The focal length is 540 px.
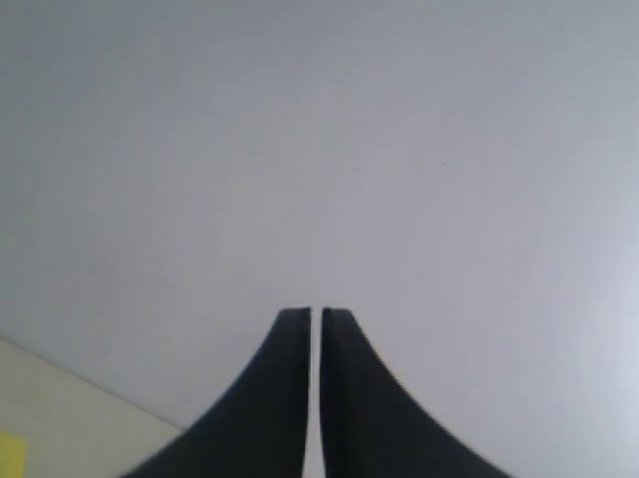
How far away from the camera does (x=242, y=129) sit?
25.19 inches

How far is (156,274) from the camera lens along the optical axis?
0.680 meters

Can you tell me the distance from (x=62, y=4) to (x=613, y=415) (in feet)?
3.240

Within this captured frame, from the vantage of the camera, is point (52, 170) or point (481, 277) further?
point (481, 277)

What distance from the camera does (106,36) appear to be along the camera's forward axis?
0.567 metres

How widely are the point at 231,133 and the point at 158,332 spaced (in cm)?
27.5

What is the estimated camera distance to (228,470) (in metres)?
0.064

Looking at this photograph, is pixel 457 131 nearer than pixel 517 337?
Yes

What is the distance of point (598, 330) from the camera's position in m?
0.852

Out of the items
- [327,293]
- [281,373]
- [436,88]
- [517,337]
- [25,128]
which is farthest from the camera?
[517,337]

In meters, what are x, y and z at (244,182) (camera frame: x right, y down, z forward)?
(-0.092, -0.069, 0.665)

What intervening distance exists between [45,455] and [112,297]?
7.75 inches

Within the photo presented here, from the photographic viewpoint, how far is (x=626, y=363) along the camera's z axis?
0.886m

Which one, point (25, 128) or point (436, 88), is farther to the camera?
point (436, 88)

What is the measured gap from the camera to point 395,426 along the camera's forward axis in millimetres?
75

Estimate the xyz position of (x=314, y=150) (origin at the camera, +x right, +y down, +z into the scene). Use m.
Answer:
(-0.006, -0.110, 0.667)

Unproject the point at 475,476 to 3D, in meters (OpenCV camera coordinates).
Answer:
(0.018, 0.027, 0.064)

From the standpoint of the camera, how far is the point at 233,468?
0.210ft

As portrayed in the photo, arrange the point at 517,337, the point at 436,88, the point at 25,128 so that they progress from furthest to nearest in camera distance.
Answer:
the point at 517,337, the point at 436,88, the point at 25,128

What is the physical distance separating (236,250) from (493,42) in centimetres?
40.9

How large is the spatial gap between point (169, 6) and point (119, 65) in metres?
0.084

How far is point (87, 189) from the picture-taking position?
62.1cm

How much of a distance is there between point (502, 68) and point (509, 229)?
219mm
